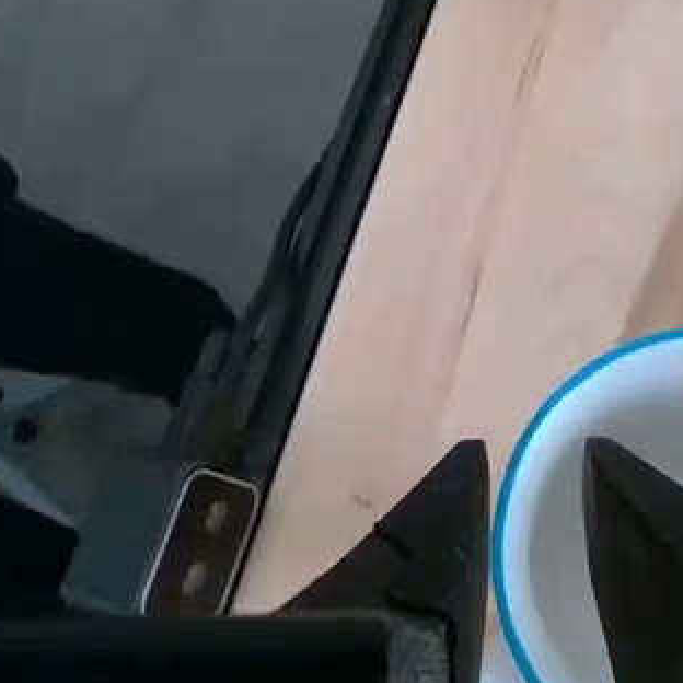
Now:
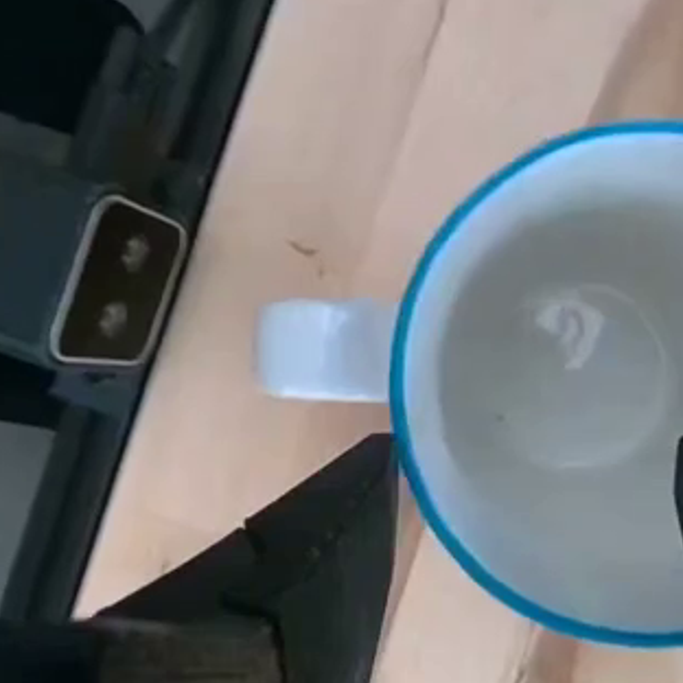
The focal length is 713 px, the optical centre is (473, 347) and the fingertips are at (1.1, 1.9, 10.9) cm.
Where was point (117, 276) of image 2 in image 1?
[199, 540]
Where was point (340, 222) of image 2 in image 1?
[395, 472]
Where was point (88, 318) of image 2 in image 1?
[173, 581]
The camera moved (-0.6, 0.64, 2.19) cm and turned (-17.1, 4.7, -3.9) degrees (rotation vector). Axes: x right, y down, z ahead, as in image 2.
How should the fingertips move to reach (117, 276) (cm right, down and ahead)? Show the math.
Same point in image 1: (199, 540)
Lens distortion: small
Corrected for the turn = (199, 540) rotated by (17.1, -4.7, 3.9) degrees = (134, 305)
Parallax in y = 305 - 276 = 29 px
Pixels from centre = 305 - 347 = -42 px
Depth = (focal length * move down - pixels from centre * move ahead) / parallax = (713 * 0.64 - (-42) * 2.19) / 29 = (456.32 - (-91.98)) / 29 = 548.3 / 29 = 18.9 cm
Right of the camera = (x - centre x) * depth / focal length = (117 - 473) * 18.9 / 713 = -9.4 cm
Down from the camera = (y - centre y) * depth / focal length = (276 - 347) * 18.9 / 713 = -1.9 cm
Offset = (right, down, depth) - fingertips = (-9.4, -1.9, 18.9) - (1.1, 1.9, 10.9) = (-10.5, -3.8, 8.0) cm
Between the fingers? no
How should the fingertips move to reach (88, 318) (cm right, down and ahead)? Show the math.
Same point in image 1: (173, 581)
Lens distortion: small, but the shift is too small to rely on once the turn is undone
Depth: about 17.6 cm
Right of the camera = (x - centre x) * depth / focal length = (88 - 473) * 17.6 / 713 = -9.5 cm
Down from the camera = (y - centre y) * depth / focal length = (318 - 347) * 17.6 / 713 = -0.7 cm
Offset = (right, down, depth) - fingertips = (-9.5, -0.7, 17.6) - (1.1, 1.9, 10.9) = (-10.6, -2.6, 6.7) cm
Between the fingers? no
